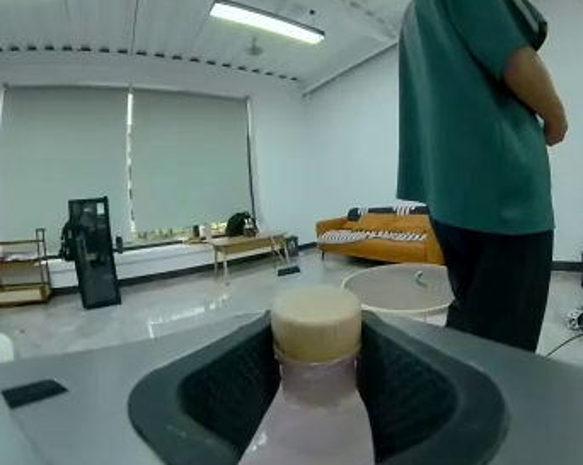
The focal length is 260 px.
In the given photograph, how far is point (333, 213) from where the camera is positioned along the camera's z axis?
4.18m

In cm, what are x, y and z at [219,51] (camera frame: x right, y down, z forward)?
(-105.2, -241.1, 291.7)

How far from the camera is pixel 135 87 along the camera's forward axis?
9.632ft

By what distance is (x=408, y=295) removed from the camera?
3.984 ft

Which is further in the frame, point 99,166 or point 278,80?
point 278,80

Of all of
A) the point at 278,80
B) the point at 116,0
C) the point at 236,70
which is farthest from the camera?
the point at 278,80

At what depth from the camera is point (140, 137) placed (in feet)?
10.26

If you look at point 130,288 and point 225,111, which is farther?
point 225,111

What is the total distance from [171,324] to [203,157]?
97.33 inches

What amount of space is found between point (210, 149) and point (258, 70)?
1.48 meters

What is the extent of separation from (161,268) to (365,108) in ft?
11.69

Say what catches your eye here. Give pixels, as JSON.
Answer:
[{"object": "pale pink bottle", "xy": [304, 450]}]

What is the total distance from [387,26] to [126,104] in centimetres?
360.1

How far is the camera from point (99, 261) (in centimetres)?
233.7

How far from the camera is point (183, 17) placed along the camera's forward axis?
2106mm

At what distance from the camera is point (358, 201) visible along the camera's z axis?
145.49 inches

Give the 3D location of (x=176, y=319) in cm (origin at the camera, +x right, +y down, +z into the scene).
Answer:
(-99.5, 77.0, 215.9)

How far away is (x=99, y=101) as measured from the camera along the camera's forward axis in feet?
9.01
